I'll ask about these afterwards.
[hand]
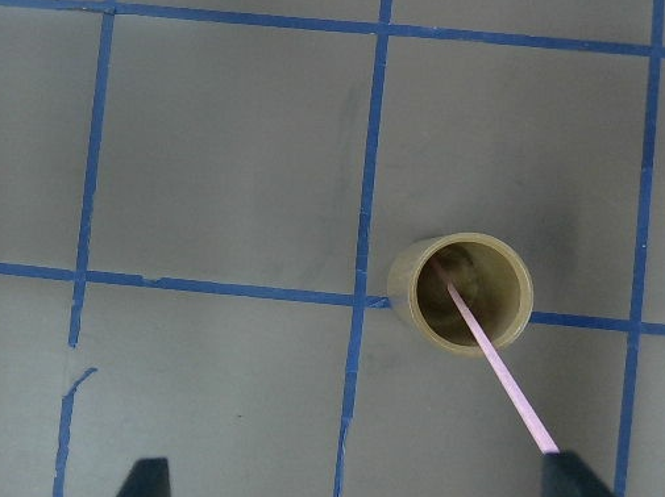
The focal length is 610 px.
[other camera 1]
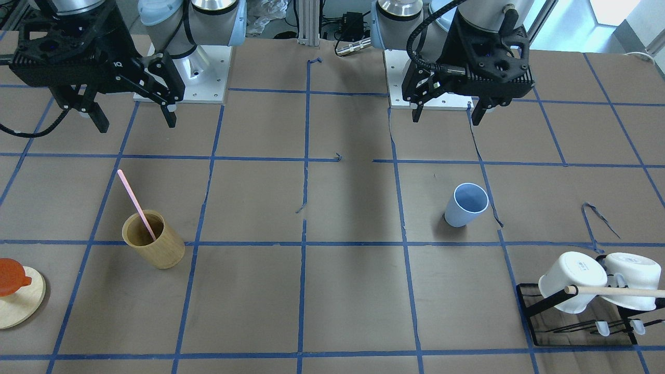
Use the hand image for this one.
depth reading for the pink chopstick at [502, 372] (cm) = 38
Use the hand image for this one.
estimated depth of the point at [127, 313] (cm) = 53
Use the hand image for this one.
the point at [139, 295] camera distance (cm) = 53
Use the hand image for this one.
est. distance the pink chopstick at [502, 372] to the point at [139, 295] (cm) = 32
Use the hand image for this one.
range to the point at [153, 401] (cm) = 53
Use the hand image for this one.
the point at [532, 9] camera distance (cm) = 54
